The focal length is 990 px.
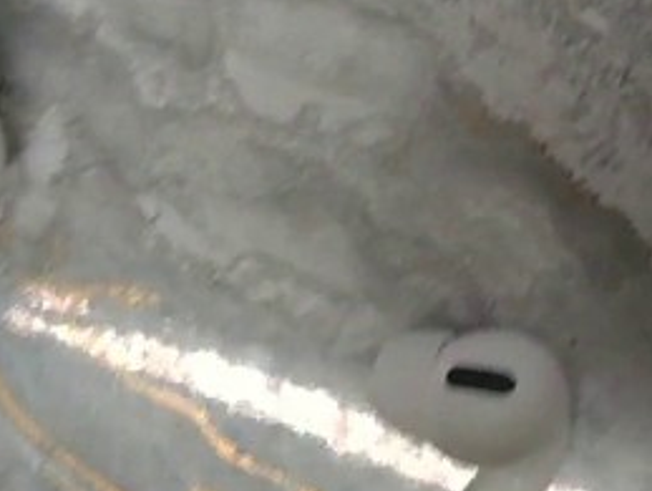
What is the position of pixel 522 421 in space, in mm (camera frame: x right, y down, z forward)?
(22, 20, 109)

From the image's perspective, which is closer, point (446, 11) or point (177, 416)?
point (446, 11)

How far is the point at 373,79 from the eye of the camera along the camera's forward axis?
109 mm

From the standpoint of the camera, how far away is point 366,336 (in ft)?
0.387

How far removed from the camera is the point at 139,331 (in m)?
0.129

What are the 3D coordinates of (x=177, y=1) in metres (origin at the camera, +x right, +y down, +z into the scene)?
(-0.016, -0.028, 0.115)

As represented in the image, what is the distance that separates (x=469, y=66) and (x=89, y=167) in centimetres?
4.9

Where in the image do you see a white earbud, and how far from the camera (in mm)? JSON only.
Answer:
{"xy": [477, 414], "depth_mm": 111}

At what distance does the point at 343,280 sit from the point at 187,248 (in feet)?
0.065

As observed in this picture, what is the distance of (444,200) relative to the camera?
0.360 feet

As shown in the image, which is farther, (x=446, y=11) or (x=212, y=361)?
(x=212, y=361)

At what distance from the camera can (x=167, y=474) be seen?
13.4 centimetres

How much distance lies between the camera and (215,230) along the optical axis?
0.398ft

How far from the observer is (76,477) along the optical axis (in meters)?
0.139

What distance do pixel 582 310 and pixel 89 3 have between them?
0.067 meters

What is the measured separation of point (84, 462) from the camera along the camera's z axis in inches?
5.42
